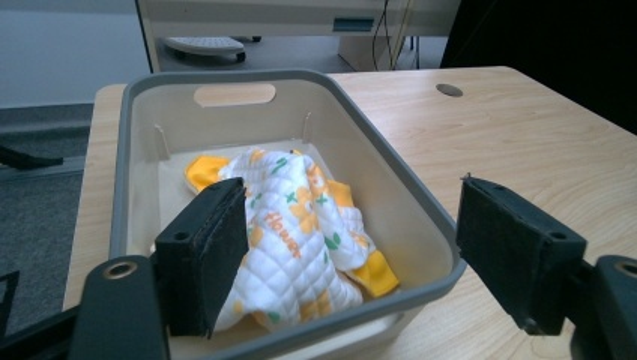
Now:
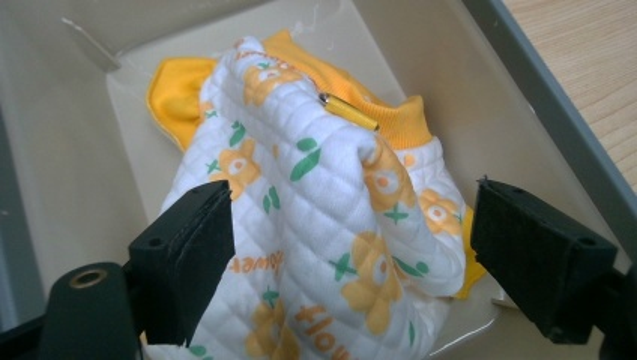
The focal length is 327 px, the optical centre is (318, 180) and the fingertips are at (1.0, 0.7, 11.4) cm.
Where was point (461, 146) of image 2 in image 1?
[374, 219]
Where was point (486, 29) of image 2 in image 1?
[376, 145]
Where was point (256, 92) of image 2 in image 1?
[257, 156]
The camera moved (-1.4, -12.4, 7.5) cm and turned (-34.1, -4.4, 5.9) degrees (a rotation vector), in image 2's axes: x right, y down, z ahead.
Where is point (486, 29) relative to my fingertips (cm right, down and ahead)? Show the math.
Same point in image 1: (376, 145)
Lens distortion: small
Without the rotation = (376, 145) rotated by (34.1, 4.4, -5.9) degrees = (408, -110)
Parallax in y = -110 − 29 = -139 px
Pixels from centre = -110 − 180 = -290 px
Depth = (focal length × move down − pixels from centre × move ahead) ÷ parallax = (327 × (-12.4) − (-290) × 7.5) ÷ (-139) = (-4054.8 − (-2175)) ÷ (-139) = -1879.8 ÷ (-139) = 13.5 cm
Right of the camera = (x − centre x) × depth ÷ focal length = (486 − 318) × 13.5 ÷ 327 = 6.9 cm
Down from the camera = (y − centre y) × depth ÷ focal length = (29 − 180) × 13.5 ÷ 327 = -6.2 cm
From the fingertips = (right, down, depth) − fingertips = (6.9, -6.2, 13.5) − (1.0, 0.7, 11.4) = (5.9, -6.9, 2.1) cm
Between the fingers? no
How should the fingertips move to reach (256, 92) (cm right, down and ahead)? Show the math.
Same point in image 1: (257, 156)
Lens distortion: small
Without the rotation = (257, 156) rotated by (34.1, 4.4, -5.9) degrees = (256, -68)
Parallax in y = -68 − 92 = -160 px
Pixels from centre = -68 − 180 = -248 px
Depth = (focal length × move down − pixels from centre × move ahead) ÷ parallax = (327 × (-12.4) − (-248) × 7.5) ÷ (-160) = (-4054.8 − (-1860)) ÷ (-160) = -2194.8 ÷ (-160) = 13.7 cm
Right of the camera = (x − centre x) × depth ÷ focal length = (256 − 318) × 13.7 ÷ 327 = -2.6 cm
Down from the camera = (y − centre y) × depth ÷ focal length = (92 − 180) × 13.7 ÷ 327 = -3.7 cm
From the fingertips = (right, down, depth) − fingertips = (-2.6, -3.7, 13.7) − (1.0, 0.7, 11.4) = (-3.6, -4.4, 2.3) cm
Between the fingers? no
